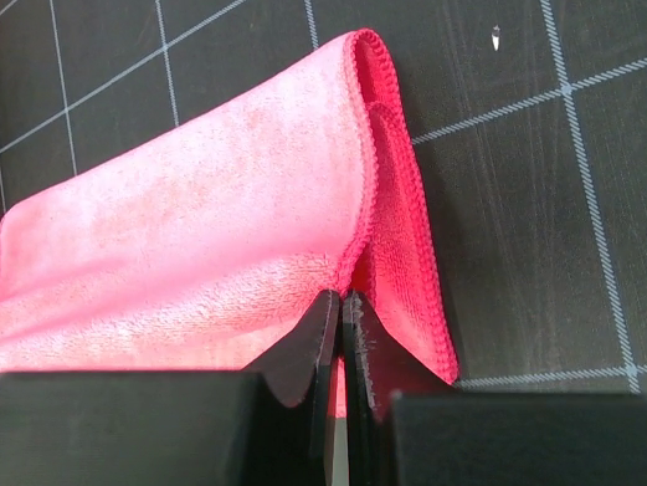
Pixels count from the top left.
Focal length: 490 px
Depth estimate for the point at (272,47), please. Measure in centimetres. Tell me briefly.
About 26.0 cm.
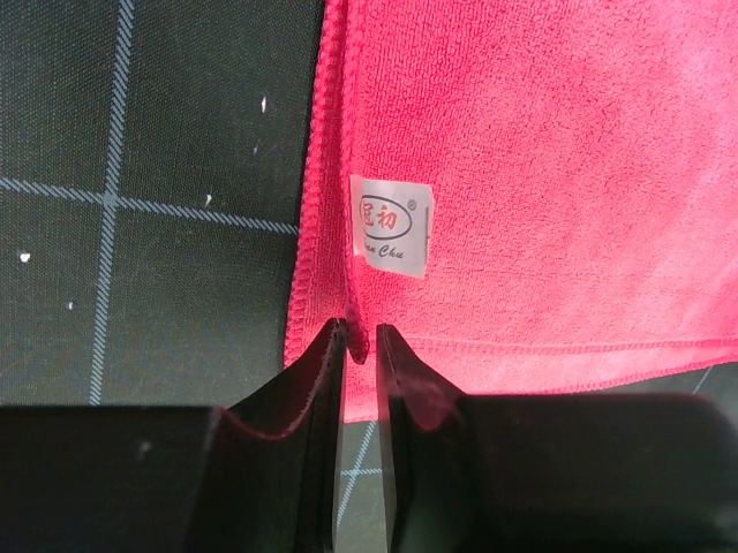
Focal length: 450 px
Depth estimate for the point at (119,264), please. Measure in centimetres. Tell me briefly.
About 13.1 cm.
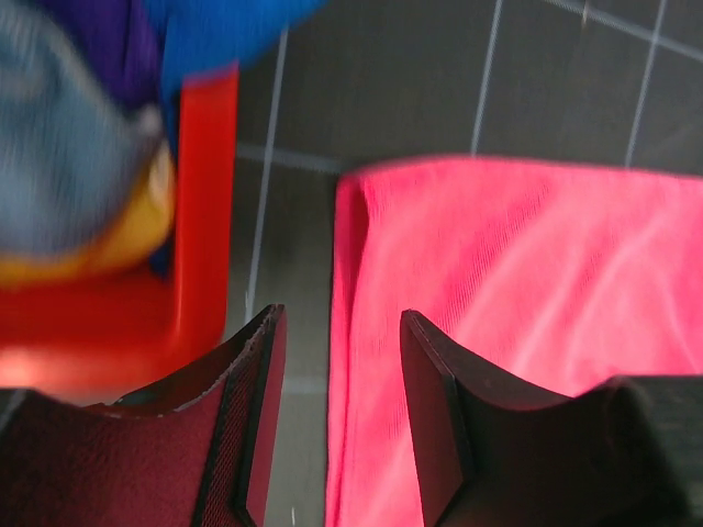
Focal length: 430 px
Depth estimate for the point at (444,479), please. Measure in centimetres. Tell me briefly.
About 8.7 cm.
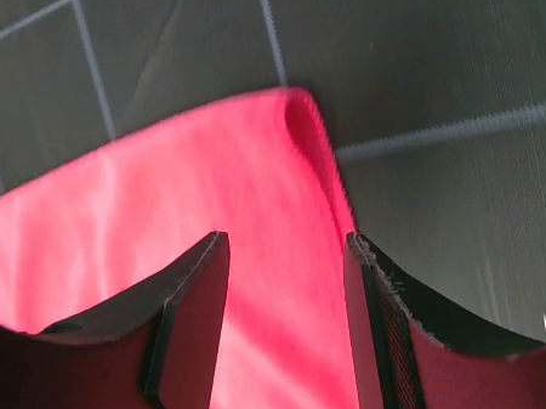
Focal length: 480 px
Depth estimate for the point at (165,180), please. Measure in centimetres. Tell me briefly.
About 24.3 cm.
